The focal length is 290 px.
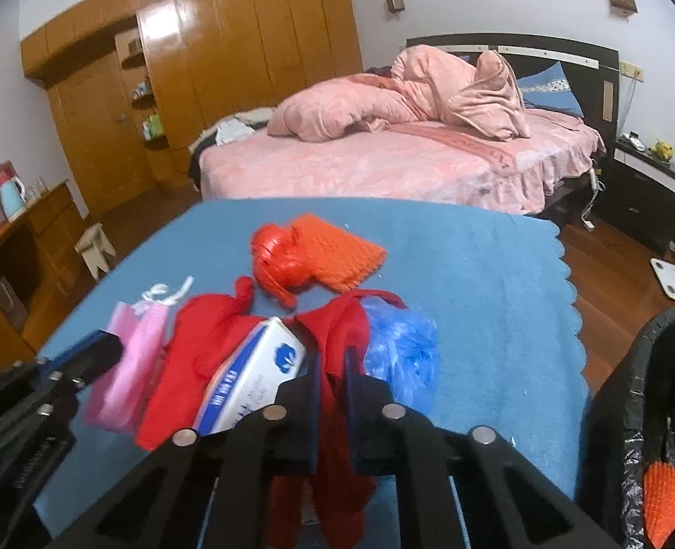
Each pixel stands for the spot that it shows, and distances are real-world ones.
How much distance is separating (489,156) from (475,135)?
19.8 cm

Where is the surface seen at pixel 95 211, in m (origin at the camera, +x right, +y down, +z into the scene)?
(-2.865, -0.775, 2.529)

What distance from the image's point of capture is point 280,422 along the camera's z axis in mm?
73

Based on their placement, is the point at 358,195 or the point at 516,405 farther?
the point at 358,195

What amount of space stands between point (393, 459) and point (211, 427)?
10.0cm

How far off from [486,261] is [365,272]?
0.120 m

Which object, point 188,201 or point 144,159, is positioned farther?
point 144,159

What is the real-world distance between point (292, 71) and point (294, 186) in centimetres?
284.0

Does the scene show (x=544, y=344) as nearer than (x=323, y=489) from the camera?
No

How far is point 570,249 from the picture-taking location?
996 millimetres

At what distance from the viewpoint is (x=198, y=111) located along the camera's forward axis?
233.7 centimetres

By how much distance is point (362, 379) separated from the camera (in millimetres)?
99

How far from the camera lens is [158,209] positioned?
226.3cm

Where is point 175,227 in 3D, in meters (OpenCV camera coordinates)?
(-0.284, -0.084, 0.455)

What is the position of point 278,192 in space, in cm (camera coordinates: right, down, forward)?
(-12.4, -17.3, 59.2)

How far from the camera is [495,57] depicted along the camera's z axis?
67.7cm

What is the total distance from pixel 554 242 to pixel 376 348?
0.901ft

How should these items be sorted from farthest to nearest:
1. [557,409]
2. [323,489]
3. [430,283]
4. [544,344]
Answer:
[430,283] → [544,344] → [557,409] → [323,489]

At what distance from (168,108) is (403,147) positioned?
260.9cm

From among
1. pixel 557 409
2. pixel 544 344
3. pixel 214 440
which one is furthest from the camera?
pixel 544 344

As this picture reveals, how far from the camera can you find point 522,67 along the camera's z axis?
131.1 cm

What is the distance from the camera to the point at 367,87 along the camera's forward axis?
0.907m

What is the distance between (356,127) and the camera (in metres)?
0.969
